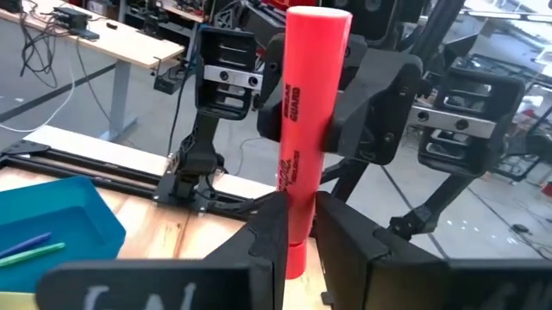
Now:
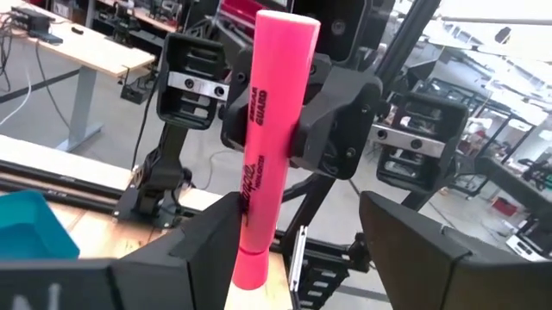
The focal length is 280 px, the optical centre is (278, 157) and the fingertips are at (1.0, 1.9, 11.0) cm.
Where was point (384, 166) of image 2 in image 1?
[426, 148]
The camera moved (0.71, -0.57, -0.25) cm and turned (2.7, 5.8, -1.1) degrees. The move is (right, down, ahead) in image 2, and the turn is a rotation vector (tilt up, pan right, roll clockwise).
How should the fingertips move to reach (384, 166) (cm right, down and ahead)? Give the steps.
Match in image 1: (426, 148)
Lens distortion: small
Without the rotation = (426, 148) rotated by (-2.7, -5.8, 1.1) degrees = (391, 164)
Parallax in x = 391 - 384 = 7 px, too small to triangulate
Depth by eye ≈ 18.1 cm
Right of the camera = (x - centre x) * depth / focal length = (384 - 278) * 18.1 / 280 = 6.9 cm
Down from the camera = (y - centre y) * depth / focal length = (166 - 157) * 18.1 / 280 = 0.6 cm
Offset = (right, down, depth) - fingertips = (6.9, 0.6, 18.1) - (1.0, 1.9, 11.0) = (5.9, -1.3, 7.1) cm
If I closed now, would that point be between the fingertips? no
